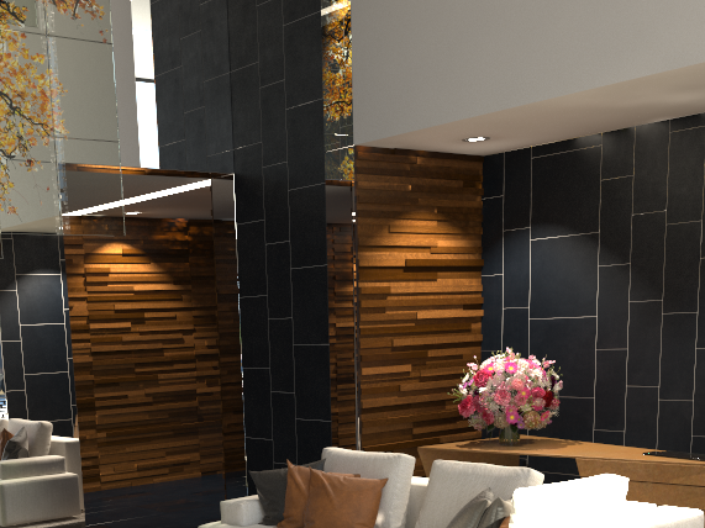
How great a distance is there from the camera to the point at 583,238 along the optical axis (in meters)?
7.93

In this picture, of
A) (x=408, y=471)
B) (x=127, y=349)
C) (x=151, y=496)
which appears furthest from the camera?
(x=127, y=349)

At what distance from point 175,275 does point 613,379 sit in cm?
559

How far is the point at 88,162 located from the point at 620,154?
351 cm

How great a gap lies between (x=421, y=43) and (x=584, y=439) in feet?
9.50

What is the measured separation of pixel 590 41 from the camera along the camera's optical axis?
252 inches

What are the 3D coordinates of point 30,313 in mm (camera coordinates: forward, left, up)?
(7465, 2242, -314)

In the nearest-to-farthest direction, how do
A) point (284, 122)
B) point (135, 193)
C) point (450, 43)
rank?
point (450, 43) < point (284, 122) < point (135, 193)

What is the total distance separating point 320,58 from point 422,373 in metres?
2.29

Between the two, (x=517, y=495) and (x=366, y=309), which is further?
(x=366, y=309)

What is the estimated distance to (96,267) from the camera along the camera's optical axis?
11150 mm

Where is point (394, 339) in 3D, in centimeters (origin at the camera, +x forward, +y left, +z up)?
(791, -31, -54)

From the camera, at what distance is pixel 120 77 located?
814 centimetres

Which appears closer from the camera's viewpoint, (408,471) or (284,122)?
(408,471)

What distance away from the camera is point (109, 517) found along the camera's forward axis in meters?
9.23

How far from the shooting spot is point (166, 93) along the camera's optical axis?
839 cm

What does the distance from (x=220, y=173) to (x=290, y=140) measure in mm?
748

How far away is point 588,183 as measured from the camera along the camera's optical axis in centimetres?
793

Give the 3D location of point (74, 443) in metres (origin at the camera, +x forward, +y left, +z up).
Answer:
(7.60, 2.01, -1.25)

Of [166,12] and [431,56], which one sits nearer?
[431,56]

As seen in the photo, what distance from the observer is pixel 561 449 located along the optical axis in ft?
23.5

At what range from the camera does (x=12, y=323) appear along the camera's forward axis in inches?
290

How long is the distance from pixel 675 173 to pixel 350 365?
2.41 metres
